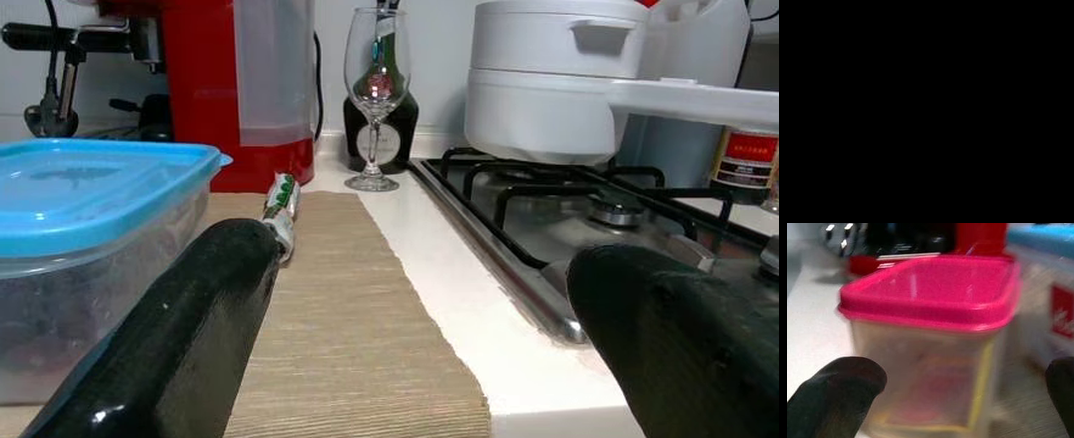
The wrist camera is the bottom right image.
### Please compare the surface at column 824, row 414 and the surface at column 934, row 412 and say which is nearer to the camera.
surface at column 824, row 414

### In this picture, how far from the camera is the surface at column 1044, row 340? (in inches)
5.9

### Need depth of the surface at column 1038, row 259 from the camera. (in inches)
5.7

